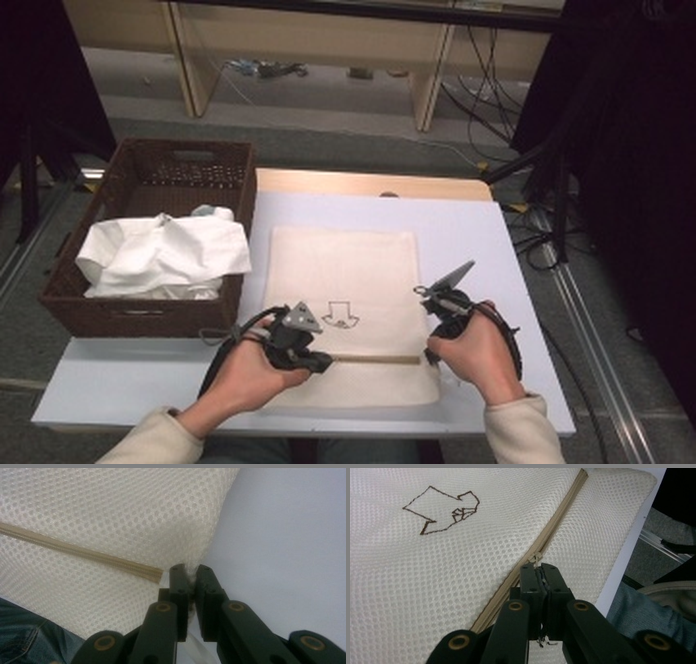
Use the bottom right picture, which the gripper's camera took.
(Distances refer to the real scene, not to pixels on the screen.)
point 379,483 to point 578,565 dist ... 0.216 m
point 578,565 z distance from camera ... 0.144 m
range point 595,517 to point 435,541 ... 0.150 m
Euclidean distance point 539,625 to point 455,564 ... 0.087 m
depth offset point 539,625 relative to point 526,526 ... -0.067 m
